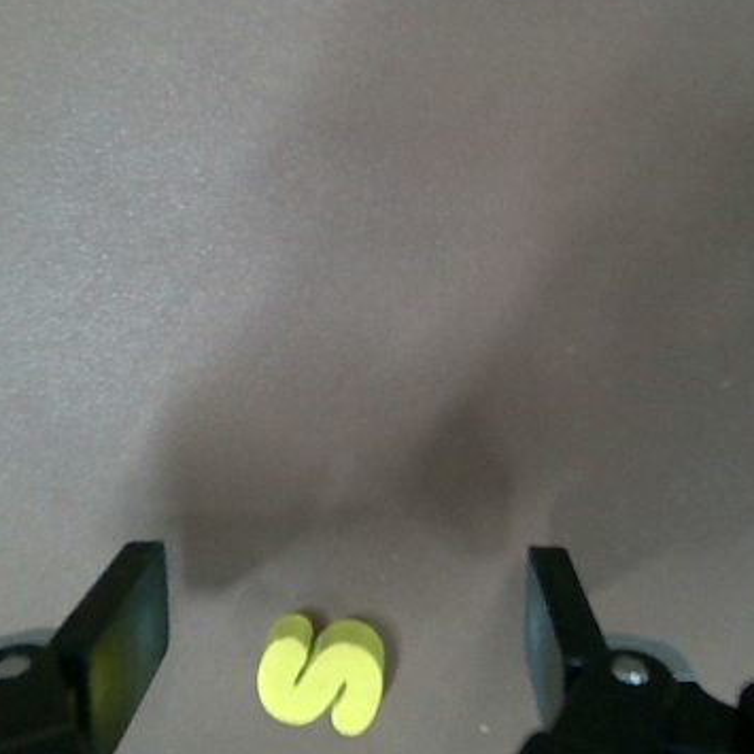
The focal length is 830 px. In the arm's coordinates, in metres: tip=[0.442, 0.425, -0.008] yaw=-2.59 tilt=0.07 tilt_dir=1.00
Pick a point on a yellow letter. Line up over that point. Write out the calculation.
Yellow letter: at (304, 682)
Where the gripper would land: (352, 580)
Offset right in the picture ≈ -0.008 m
Offset up in the picture ≈ -0.017 m
Picture right, in the arm's axes = (cos(yaw), sin(yaw)) = (cos(-2.59), sin(-2.59)) = (-0.852, -0.524)
Picture up, in the arm's axes = (-sin(yaw), cos(yaw)) = (0.524, -0.852)
Move = offset right × picture right + offset up × picture up = -0.008 × (-0.852, -0.524) + (-0.017) × (0.524, -0.852) = (-0.002, 0.019) m
Goal = tip + move = (0.442, 0.425) + (-0.002, 0.019) = (0.440, 0.444) m
Distance to move = √((-0.002)² + 0.019²) = 0.019 m
Lined up before the move (within 0.02 m)? 0.019 < 0.02, so yes
